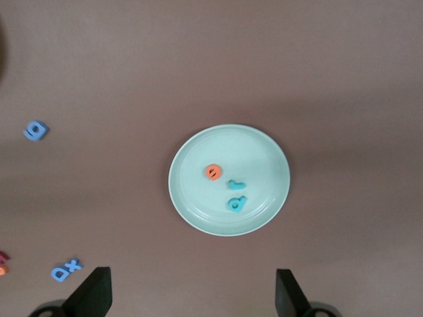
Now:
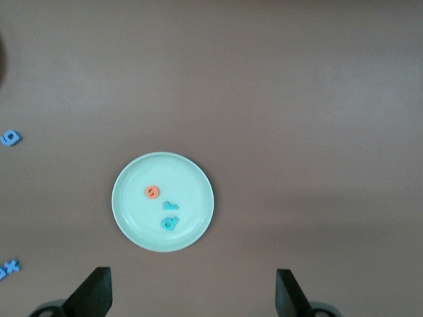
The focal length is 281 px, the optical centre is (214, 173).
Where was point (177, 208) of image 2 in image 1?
[244, 185]
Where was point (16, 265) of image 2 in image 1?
[77, 264]
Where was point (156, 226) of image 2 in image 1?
[222, 208]
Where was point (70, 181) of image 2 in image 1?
[115, 171]
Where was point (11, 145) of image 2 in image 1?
[39, 139]
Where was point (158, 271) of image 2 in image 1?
[229, 253]
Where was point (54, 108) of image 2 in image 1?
[78, 85]
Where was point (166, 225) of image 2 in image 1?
[233, 206]
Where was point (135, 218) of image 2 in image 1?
[197, 203]
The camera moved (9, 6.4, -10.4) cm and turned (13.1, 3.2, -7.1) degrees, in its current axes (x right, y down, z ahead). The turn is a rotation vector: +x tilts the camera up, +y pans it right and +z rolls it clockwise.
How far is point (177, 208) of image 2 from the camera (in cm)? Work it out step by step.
Same point in image 1: (244, 185)
Lens distortion: small
Without the rotation = (244, 185) rotated by (-13.1, -3.2, 7.1) degrees = (223, 254)
Shift in x = 223 - 177 = 46 px
Pixels from centre = 223 - 214 = 9 px
Depth = (focal length * move right - pixels from centre * move ahead) / shift = (281 * 9 - 9 * (-10.4)) / 46 = (2529 - (-93.6)) / 46 = 2622.6 / 46 = 57.0 cm
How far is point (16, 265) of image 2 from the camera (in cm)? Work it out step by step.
Same point in image 1: (77, 264)
Lens distortion: small
Without the rotation = (77, 264) rotated by (-13.1, -3.2, 7.1) degrees = (25, 324)
Shift in y = 324 - 265 = 59 px
Pixels from centre = 324 - 173 = 151 px
Depth = (focal length * move down - pixels from centre * move ahead) / shift = (281 * 6.4 - 151 * (-10.4)) / 59 = (1798.4 - (-1570.4)) / 59 = 3368.8 / 59 = 57.1 cm
